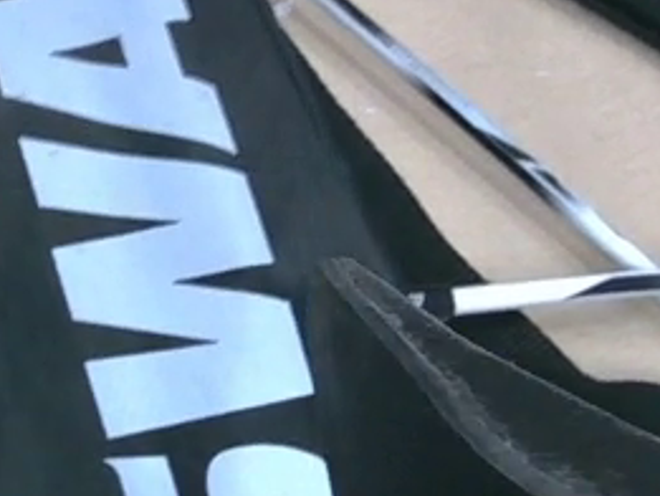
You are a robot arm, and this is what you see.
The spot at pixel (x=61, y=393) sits 234 millimeters from the camera.
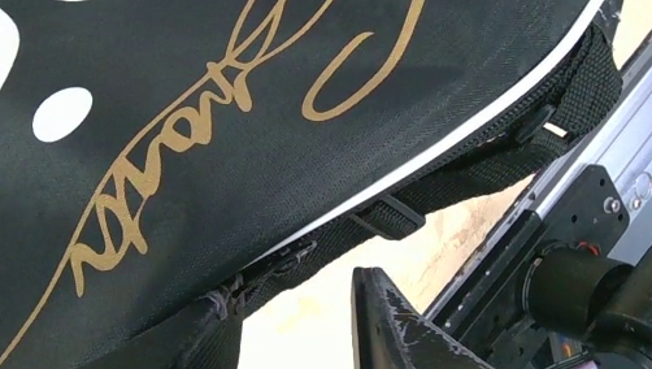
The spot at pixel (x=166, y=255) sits 143 millimeters from the camera.
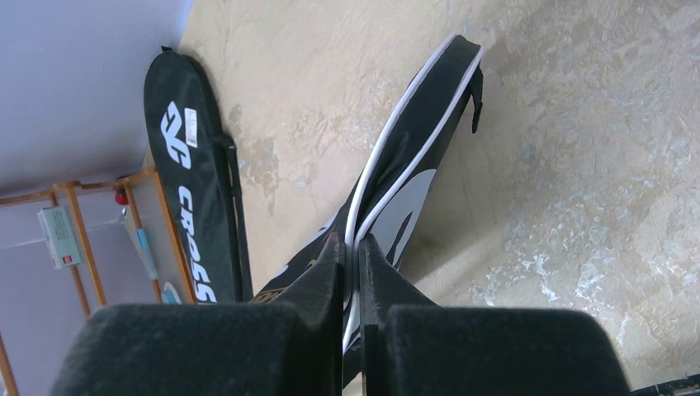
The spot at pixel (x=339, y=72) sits 402 millimeters from the camera.
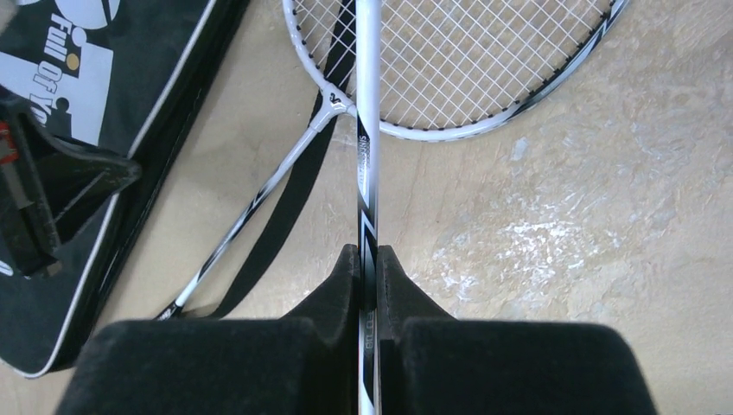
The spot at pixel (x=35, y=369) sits 334 millimeters from the camera.
